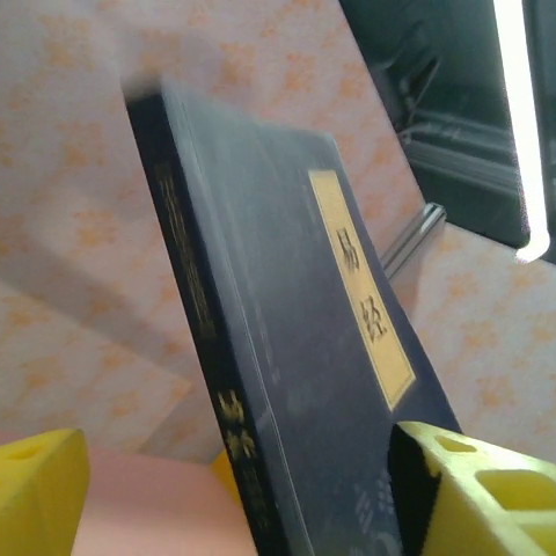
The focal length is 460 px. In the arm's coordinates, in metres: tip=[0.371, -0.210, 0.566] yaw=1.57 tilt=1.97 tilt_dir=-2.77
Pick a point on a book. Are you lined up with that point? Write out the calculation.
Book: at (314, 361)
Going straight down, the gripper lands at: (243, 447)
Error right in the image ≈ 0.004 m
Error up in the image ≈ 0.026 m
Image right, in the arm's axes = (cos(yaw), sin(yaw)) = (cos(1.57), sin(1.57)) = (0.001, 1.000)
Image up, in the arm's axes = (-sin(yaw), cos(yaw)) = (-1.000, 0.001)
Move = error right * image right + error up * image up = 0.004 * (0.001, 1.000) + 0.026 * (-1.000, 0.001) = (-0.026, 0.004) m
New position = tip + move = (0.371, -0.210) + (-0.026, 0.004) = (0.345, -0.206) m
Distance to move = sqrt((-0.026)^2 + 0.004^2) = 0.026 m
Lined up (within 0.02 m)? 0.026 >= 0.02, so no
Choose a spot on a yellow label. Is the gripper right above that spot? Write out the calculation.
Yellow label: at (390, 365)
Going straight down, the gripper lands at: (243, 447)
Error right in the image ≈ 0.035 m
Error up in the image ≈ 0.076 m
Image right, in the arm's axes = (cos(yaw), sin(yaw)) = (cos(1.57), sin(1.57)) = (0.001, 1.000)
Image up, in the arm's axes = (-sin(yaw), cos(yaw)) = (-1.000, 0.001)
Move = error right * image right + error up * image up = 0.035 * (0.001, 1.000) + 0.076 * (-1.000, 0.001) = (-0.076, 0.035) m
New position = tip + move = (0.371, -0.210) + (-0.076, 0.035) = (0.295, -0.175) m
Distance to move = sqrt((-0.076)^2 + 0.035^2) = 0.084 m
Lined up (within 0.02 m)? 0.084 >= 0.02, so no
